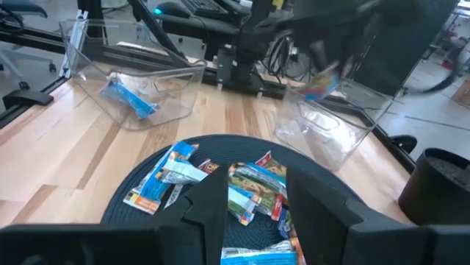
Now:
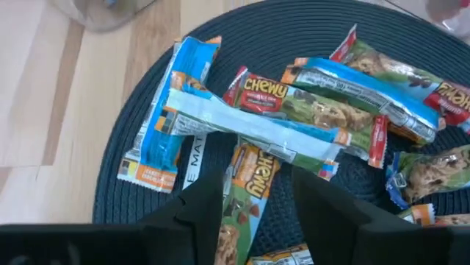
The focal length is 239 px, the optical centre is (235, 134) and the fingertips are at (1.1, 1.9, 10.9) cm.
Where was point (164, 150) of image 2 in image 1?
[156, 189]
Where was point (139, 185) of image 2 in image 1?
[135, 207]
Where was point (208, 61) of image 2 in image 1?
[190, 153]
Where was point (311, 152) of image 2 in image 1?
[238, 200]
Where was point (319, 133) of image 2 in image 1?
[243, 192]
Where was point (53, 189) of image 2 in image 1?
[79, 202]
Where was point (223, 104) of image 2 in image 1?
[196, 169]
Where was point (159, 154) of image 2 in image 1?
[153, 190]
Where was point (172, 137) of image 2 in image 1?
[162, 183]
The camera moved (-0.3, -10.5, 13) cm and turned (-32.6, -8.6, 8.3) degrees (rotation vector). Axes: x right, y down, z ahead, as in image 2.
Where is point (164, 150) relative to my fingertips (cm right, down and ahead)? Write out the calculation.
In image 1: (156, 189)
Lens distortion: small
With the camera's turn undone = (156, 189) rotated by (32.6, 8.6, -8.3) degrees = (192, 58)
Parallax in y = 58 - 150 = -92 px
Pixels from centre = 58 - 134 = -76 px
Depth = (focal length * move down - pixels from centre * move ahead) / parallax = (239 * (-10.5) - (-76) * 13) / (-92) = (-2509.5 - (-988)) / (-92) = -1521.5 / (-92) = 16.5 cm
Right of the camera = (x - centre x) * depth / focal length = (164 - 235) * 16.5 / 239 = -4.9 cm
Down from the camera = (y - centre y) * depth / focal length = (150 - 134) * 16.5 / 239 = 1.1 cm
From the fingertips = (right, down, depth) - fingertips = (-4.9, 1.1, 16.5) - (1.1, 1.9, 10.9) = (-6.0, -0.8, 5.6) cm
Between the fingers? no
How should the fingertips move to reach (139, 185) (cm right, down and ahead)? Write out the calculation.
In image 1: (135, 207)
Lens distortion: small
With the camera's turn undone = (135, 207) rotated by (32.6, 8.6, -8.3) degrees = (178, 78)
Parallax in y = 78 - 185 = -107 px
Pixels from centre = 78 - 134 = -56 px
Depth = (focal length * move down - pixels from centre * move ahead) / parallax = (239 * (-10.5) - (-56) * 13) / (-107) = (-2509.5 - (-728)) / (-107) = -1781.5 / (-107) = 16.6 cm
Right of the camera = (x - centre x) * depth / focal length = (139 - 235) * 16.6 / 239 = -6.7 cm
Down from the camera = (y - centre y) * depth / focal length = (185 - 134) * 16.6 / 239 = 3.5 cm
From the fingertips = (right, down, depth) - fingertips = (-6.7, 3.5, 16.6) - (1.1, 1.9, 10.9) = (-7.8, 1.6, 5.7) cm
Between the fingers? no
